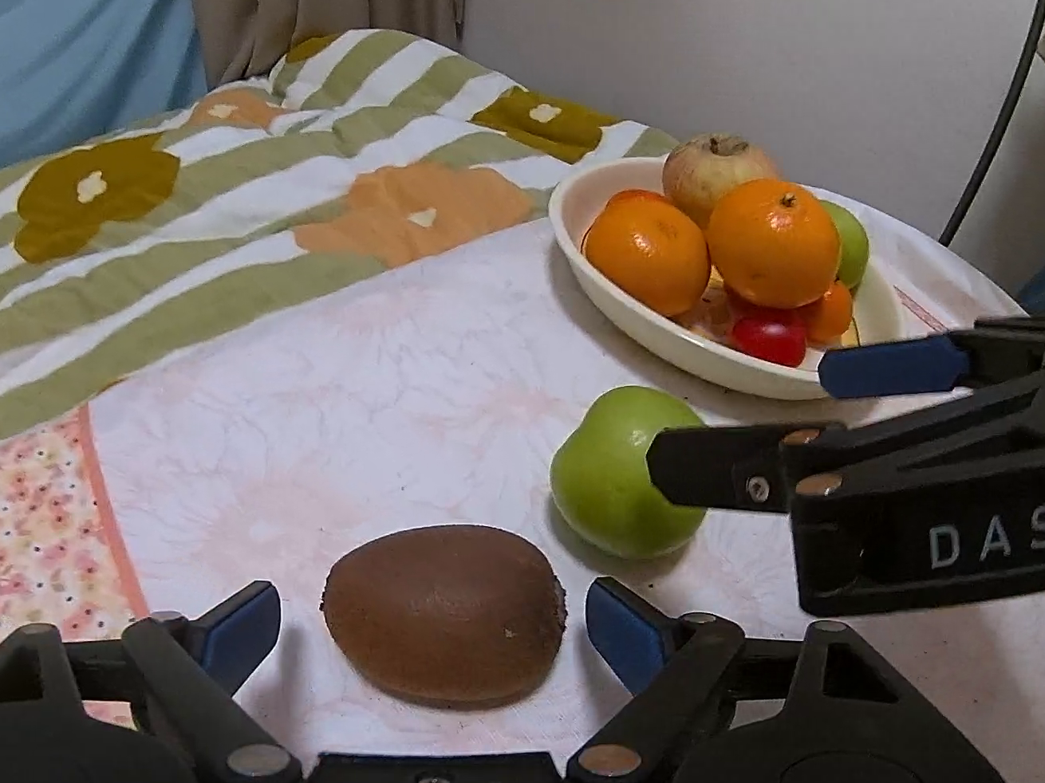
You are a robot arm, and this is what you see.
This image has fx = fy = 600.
What's the grasp width for the brown kiwi? In centimetres, please.
6.4
Would you say the white bowl or the green apple at (606, 497) is farther from the camera?
white bowl
Please identify which of the brown kiwi and the blue cloth at (48, 29) is nearest the camera.
brown kiwi
